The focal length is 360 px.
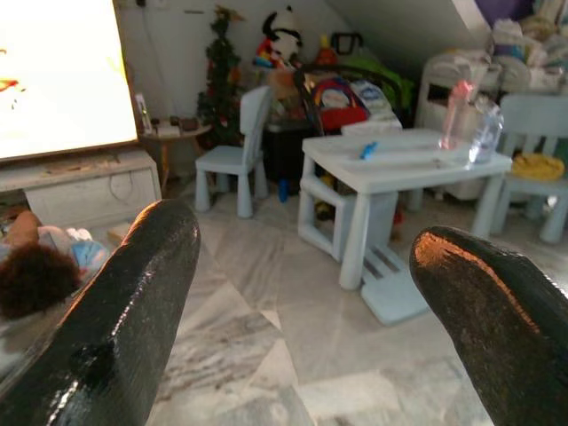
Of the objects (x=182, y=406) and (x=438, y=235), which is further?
(x=182, y=406)

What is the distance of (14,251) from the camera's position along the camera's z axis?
0.883 meters

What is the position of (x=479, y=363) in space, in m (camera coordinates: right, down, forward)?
(0.041, 0.032, 0.076)

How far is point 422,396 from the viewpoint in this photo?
100.8 centimetres

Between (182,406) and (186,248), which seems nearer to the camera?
(186,248)

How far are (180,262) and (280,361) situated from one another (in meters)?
1.105

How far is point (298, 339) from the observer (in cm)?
117.3

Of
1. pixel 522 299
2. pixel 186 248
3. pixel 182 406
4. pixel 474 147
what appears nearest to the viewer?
pixel 522 299

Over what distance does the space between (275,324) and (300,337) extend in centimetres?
10.0

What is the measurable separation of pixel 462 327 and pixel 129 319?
0.070 meters

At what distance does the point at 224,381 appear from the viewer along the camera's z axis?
103.5cm

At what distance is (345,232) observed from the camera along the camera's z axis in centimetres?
141.6

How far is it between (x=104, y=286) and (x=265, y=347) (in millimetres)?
1155

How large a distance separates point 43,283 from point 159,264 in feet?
3.282

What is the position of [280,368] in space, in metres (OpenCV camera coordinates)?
(-0.017, 0.468, 1.074)

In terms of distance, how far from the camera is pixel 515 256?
0.243 ft

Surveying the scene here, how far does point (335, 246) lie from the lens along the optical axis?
1.471 m

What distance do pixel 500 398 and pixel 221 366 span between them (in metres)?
1.121

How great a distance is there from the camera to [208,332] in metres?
1.194

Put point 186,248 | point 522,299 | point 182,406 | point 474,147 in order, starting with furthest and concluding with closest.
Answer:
1. point 474,147
2. point 182,406
3. point 186,248
4. point 522,299

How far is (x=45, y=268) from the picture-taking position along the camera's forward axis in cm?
88.9

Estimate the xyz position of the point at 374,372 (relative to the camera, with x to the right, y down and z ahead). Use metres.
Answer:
(0.260, 0.478, 1.072)

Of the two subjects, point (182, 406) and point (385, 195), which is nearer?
point (182, 406)
